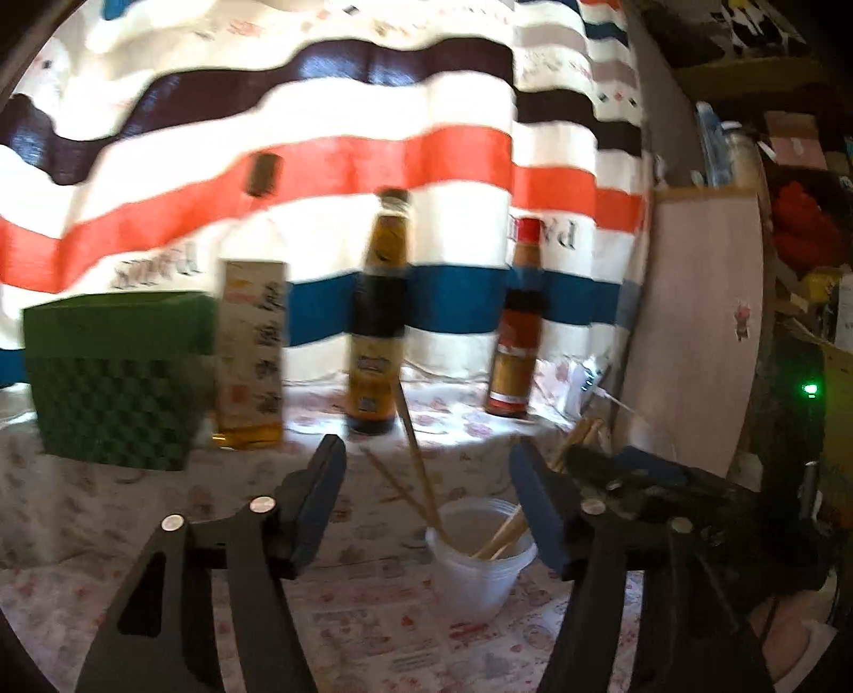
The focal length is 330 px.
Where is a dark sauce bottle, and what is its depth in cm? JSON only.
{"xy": [379, 320], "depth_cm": 30.7}
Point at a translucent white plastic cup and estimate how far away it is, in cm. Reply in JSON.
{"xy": [480, 571], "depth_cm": 21.5}
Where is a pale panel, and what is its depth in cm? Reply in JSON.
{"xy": [693, 320], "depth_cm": 31.5}
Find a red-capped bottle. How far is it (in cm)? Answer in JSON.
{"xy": [517, 320], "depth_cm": 39.1}
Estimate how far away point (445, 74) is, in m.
0.243
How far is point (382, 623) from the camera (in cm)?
23.1
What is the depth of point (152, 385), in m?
0.176
